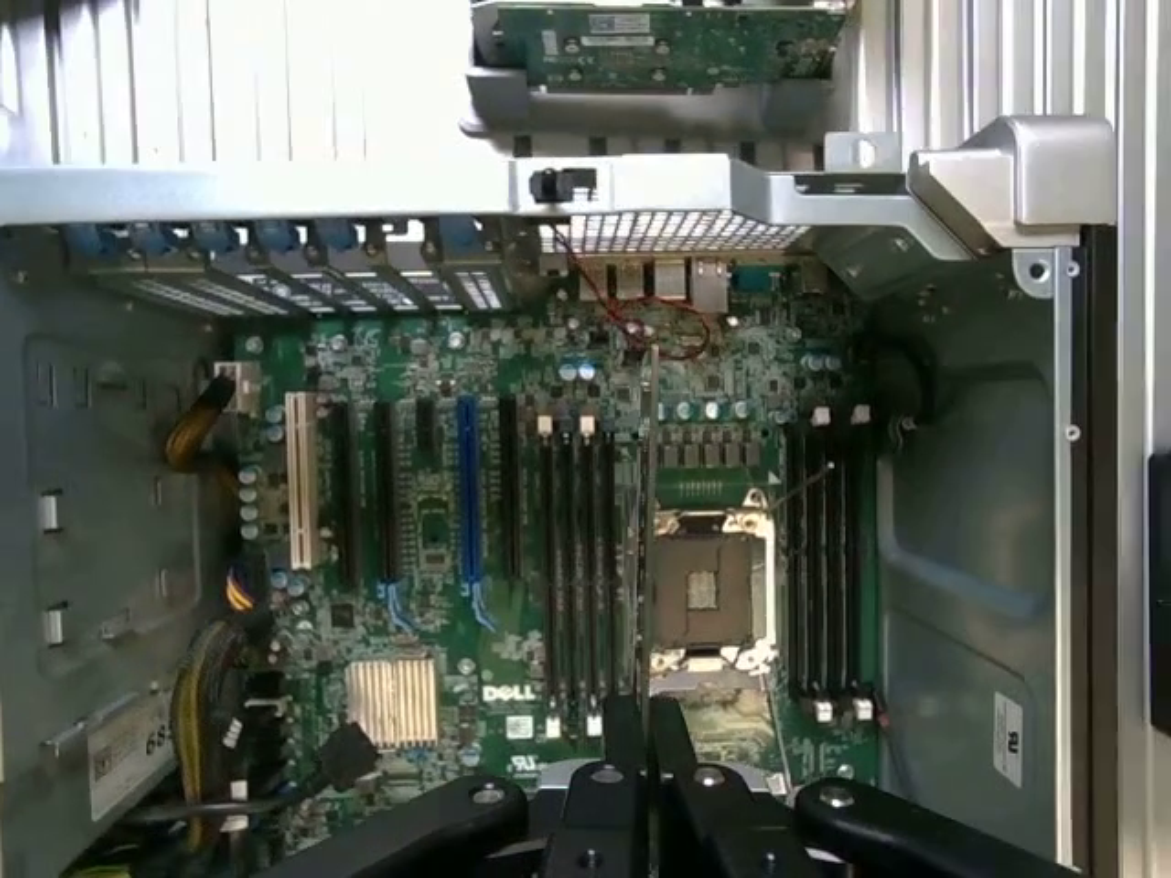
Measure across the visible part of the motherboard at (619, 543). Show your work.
Physical span: about 30.7 cm
Edge pixels: (268, 586), (871, 513)
Apparent span = sqrt((871 - 268)^2 + (586 - 513)^2) = 607 px
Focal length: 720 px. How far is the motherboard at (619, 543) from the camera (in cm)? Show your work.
Distance = focal length * physical span / apparent span = 720 * 30.7 / 607 = 36.4 cm
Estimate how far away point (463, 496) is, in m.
0.360
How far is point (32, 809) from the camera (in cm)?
22.8
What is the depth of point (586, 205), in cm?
21.3
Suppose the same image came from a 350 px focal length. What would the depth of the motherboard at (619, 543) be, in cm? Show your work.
Distance = focal length * physical span / apparent span = 350 * 30.7 / 607 = 17.7 cm
